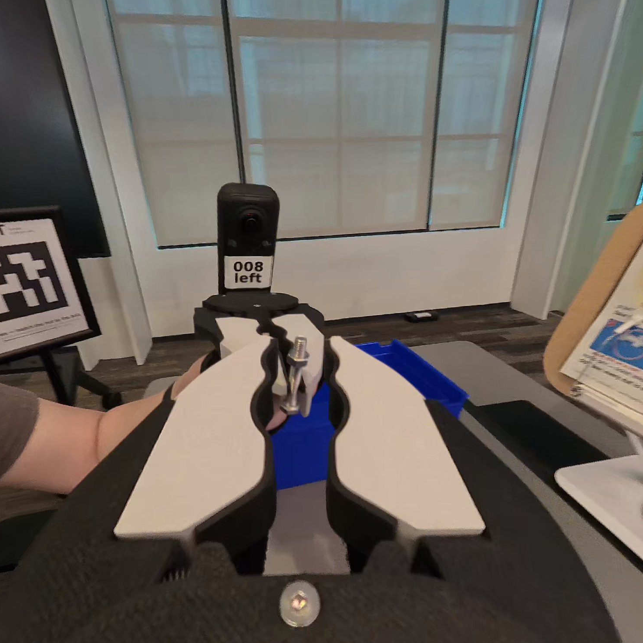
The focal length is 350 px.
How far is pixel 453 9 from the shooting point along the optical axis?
281.5cm

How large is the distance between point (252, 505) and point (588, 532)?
0.48 meters

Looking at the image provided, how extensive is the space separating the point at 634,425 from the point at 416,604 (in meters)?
0.41

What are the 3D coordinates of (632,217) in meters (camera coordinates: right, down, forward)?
(0.337, -0.108, 0.416)

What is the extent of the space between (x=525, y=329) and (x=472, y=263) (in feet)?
2.48

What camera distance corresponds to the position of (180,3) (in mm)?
2411

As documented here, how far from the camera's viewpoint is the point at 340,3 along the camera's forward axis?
8.645 feet

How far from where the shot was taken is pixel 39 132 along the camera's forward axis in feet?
3.78

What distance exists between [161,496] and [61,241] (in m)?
0.94

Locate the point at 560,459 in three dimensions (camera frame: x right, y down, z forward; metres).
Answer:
(0.329, 0.196, 0.483)

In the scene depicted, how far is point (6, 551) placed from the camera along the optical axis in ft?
1.50

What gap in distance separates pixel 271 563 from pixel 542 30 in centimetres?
385.1

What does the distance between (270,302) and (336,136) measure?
2936 mm

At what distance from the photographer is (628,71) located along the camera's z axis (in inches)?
111.74

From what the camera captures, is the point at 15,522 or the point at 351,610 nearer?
the point at 351,610

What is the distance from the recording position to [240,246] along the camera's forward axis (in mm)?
276

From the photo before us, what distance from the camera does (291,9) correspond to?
2.57 m

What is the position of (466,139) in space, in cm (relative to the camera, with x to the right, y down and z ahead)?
(115.6, -143.1, 310.1)

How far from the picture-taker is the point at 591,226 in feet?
10.32
